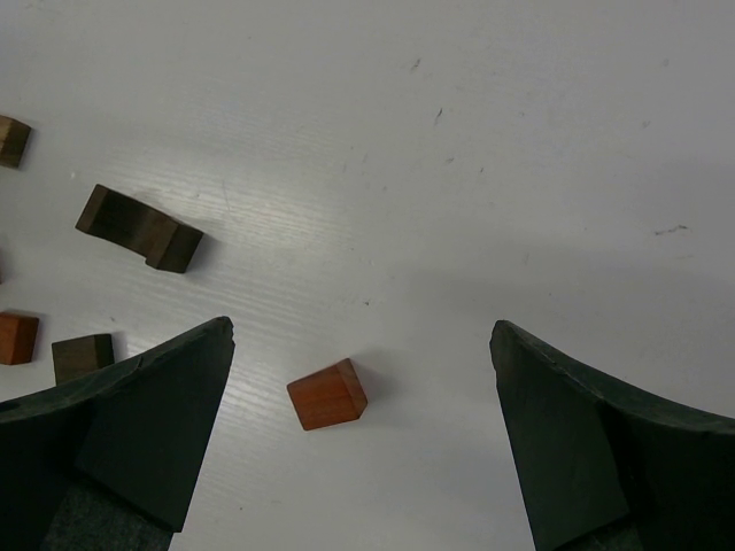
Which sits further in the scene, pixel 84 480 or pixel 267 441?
pixel 267 441

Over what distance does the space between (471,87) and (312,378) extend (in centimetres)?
19.6

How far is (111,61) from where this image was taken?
29.9cm

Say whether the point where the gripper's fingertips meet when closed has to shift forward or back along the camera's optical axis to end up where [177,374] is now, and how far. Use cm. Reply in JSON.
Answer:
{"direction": "back", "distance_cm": 4.0}

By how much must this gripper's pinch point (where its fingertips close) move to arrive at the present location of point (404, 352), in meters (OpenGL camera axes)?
(0.022, -0.028, -0.116)

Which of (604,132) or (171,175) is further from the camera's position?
(171,175)

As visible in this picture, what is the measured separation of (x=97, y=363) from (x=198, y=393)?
19.2cm

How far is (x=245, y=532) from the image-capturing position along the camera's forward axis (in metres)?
0.266

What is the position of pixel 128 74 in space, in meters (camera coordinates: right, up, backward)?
(-0.166, 0.133, -0.297)

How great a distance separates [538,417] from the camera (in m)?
0.105

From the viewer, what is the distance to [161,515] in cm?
10.2

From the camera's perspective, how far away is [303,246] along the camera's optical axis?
276mm

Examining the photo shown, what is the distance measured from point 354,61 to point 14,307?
0.892 feet

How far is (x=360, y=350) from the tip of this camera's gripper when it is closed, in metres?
0.122

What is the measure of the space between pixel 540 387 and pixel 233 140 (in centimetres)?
24.9

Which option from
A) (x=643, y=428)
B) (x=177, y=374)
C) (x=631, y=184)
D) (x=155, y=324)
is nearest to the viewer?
(x=643, y=428)

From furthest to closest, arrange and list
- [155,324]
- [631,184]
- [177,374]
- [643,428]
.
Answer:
[155,324]
[631,184]
[177,374]
[643,428]

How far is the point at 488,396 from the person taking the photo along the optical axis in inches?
10.18

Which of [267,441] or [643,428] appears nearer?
[643,428]

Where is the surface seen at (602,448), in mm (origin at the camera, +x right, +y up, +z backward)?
(38, -30, -75)

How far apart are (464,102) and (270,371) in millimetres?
201

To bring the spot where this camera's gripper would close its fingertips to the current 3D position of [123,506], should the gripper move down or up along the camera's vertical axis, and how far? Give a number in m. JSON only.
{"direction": "down", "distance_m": 0.027}

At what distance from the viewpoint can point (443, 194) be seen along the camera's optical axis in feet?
0.887

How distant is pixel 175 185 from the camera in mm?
288

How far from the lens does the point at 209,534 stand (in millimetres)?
268

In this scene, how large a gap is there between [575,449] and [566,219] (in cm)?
20.1

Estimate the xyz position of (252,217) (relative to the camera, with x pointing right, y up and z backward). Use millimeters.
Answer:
(-78, 35, -281)
